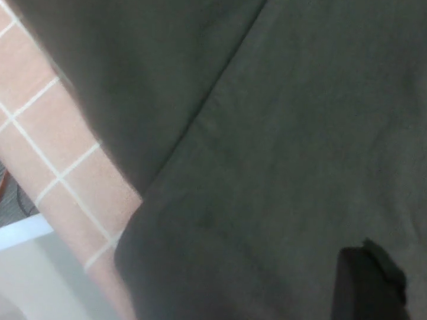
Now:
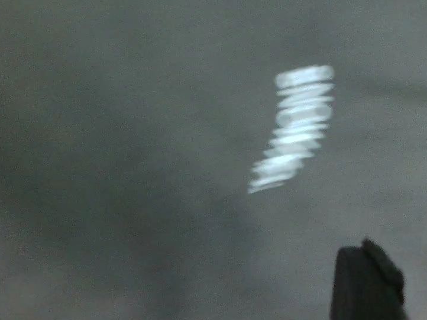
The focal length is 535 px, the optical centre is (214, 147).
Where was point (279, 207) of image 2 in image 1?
[421, 244]
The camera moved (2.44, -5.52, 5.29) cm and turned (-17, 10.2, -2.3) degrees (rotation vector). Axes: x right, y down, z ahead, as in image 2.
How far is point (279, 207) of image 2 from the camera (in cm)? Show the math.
In image 1: (421, 244)
Lens distortion: small
Corrected for the turn = (421, 244) rotated by (17, -10.2, 2.3) degrees = (315, 89)
Parallax in y = 89 − 207 = -118 px
Pixels from centre = 89 − 147 = -58 px
Depth = (focal length × move down − pixels from centre × move ahead) / parallax = (535 × (-5.52) − (-58) × 5.29) / (-118) = (-2953.2 − (-306.82)) / (-118) = -2646.38 / (-118) = 22.4 cm
